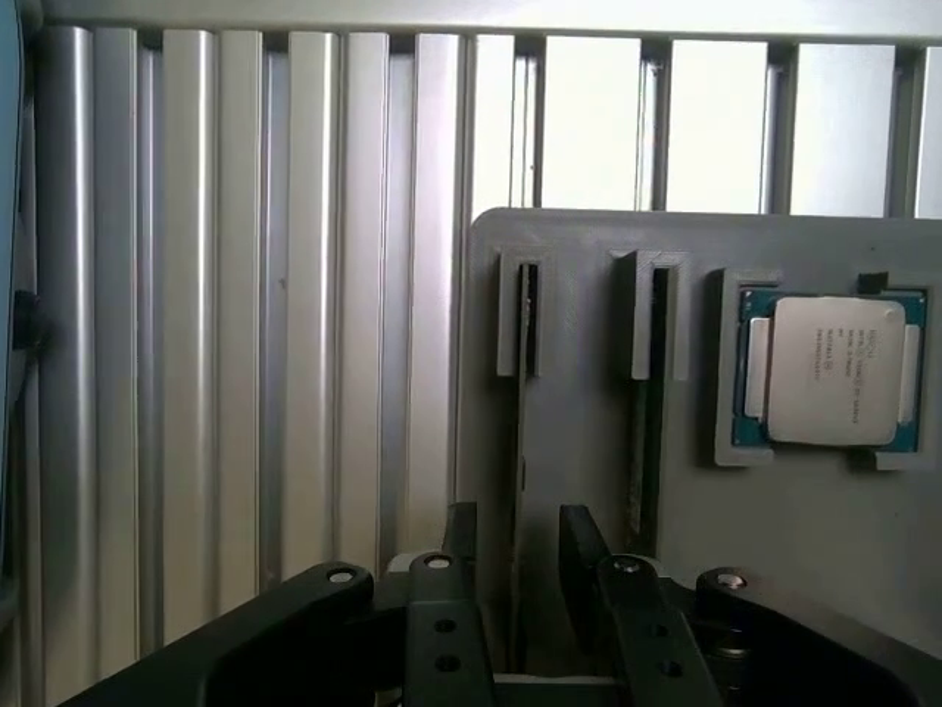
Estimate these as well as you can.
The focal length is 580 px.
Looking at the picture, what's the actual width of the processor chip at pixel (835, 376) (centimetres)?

About 3.8 centimetres across.

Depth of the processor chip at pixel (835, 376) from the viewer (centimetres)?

The processor chip at pixel (835, 376) sits about 16.3 centimetres away.

